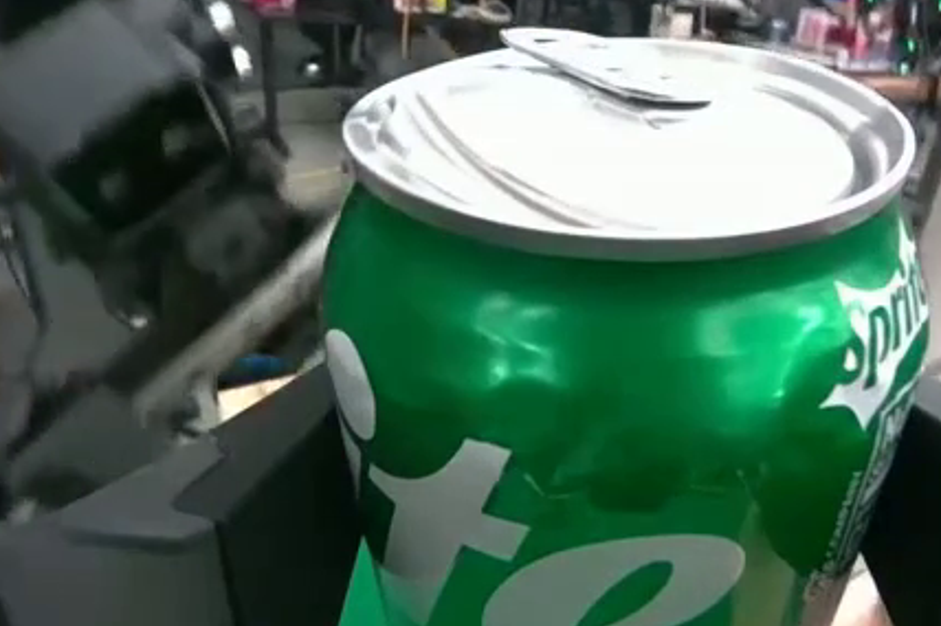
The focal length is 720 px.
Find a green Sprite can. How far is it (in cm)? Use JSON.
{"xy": [616, 414], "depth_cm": 5.9}
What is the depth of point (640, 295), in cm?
5.9
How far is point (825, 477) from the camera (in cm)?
6.6
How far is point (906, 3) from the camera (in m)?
3.380
